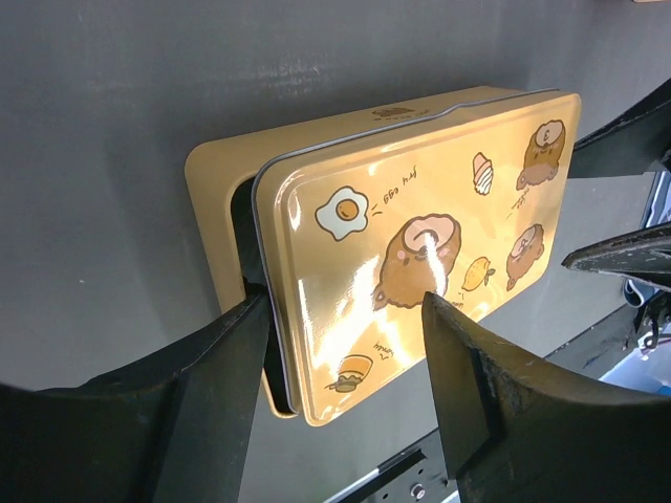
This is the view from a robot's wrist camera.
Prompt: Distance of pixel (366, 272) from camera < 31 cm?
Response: Yes

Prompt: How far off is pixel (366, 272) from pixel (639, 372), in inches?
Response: 29.9 in

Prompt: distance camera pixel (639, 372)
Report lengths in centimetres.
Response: 69.2 cm

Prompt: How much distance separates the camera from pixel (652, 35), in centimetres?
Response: 32.2 cm

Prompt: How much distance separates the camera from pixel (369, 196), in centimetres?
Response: 14.4 cm

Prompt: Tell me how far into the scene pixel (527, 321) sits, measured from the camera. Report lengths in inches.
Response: 15.4 in

